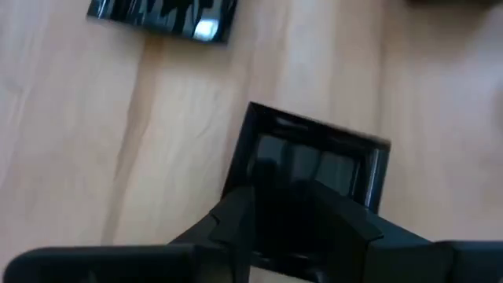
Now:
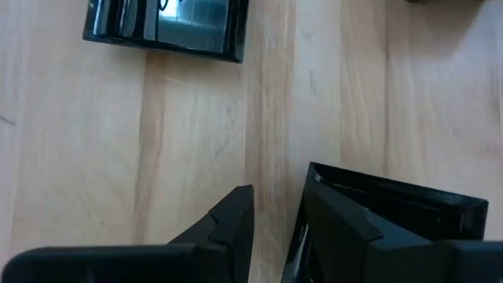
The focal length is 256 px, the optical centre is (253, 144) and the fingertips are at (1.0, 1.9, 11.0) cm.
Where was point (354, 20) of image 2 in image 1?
[350, 18]
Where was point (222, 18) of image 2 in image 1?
[216, 7]
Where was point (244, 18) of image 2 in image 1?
[235, 5]
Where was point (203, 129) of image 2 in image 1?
[189, 110]
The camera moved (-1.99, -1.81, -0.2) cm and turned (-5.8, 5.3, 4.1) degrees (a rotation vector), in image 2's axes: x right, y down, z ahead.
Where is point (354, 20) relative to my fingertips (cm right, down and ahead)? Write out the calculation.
Match in image 1: (350, 18)
Lens distortion: small
Without the rotation = (350, 18) rotated by (5.8, -5.3, -4.1) degrees = (318, -18)
Parallax in y = -18 - 20 = -38 px
Pixels from centre = -18 - 144 = -162 px
Depth = (focal length * move down - pixels from centre * move ahead) / parallax = (256 * (-1.81) - (-162) * (-0.2)) / (-38) = (-463.36 - 32.4) / (-38) = -495.76 / (-38) = 13.0 cm
Right of the camera = (x - centre x) * depth / focal length = (354 - 253) * 13.0 / 256 = 5.1 cm
Down from the camera = (y - centre y) * depth / focal length = (20 - 144) * 13.0 / 256 = -6.3 cm
From the fingertips = (right, down, depth) - fingertips = (5.1, -6.3, 13.0) - (1.0, 1.9, 11.0) = (4.1, -8.2, 2.0) cm
Between the fingers? no
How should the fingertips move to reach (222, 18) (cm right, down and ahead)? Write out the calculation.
Match in image 1: (216, 7)
Lens distortion: small
Without the rotation = (216, 7) rotated by (5.8, -5.3, -4.1) degrees = (177, -27)
Parallax in x = 177 - 222 = -45 px
Pixels from centre = 177 - 253 = -76 px
Depth = (focal length * move right - pixels from centre * move ahead) / parallax = (256 * (-1.99) - (-76) * (-0.2)) / (-45) = (-509.44 - 15.2) / (-45) = -524.64 / (-45) = 11.7 cm
Right of the camera = (x - centre x) * depth / focal length = (222 - 253) * 11.7 / 256 = -1.4 cm
Down from the camera = (y - centre y) * depth / focal length = (18 - 144) * 11.7 / 256 = -5.8 cm
From the fingertips = (right, down, depth) - fingertips = (-1.4, -5.8, 11.7) - (1.0, 1.9, 11.0) = (-2.4, -7.7, 0.7) cm
Between the fingers? no
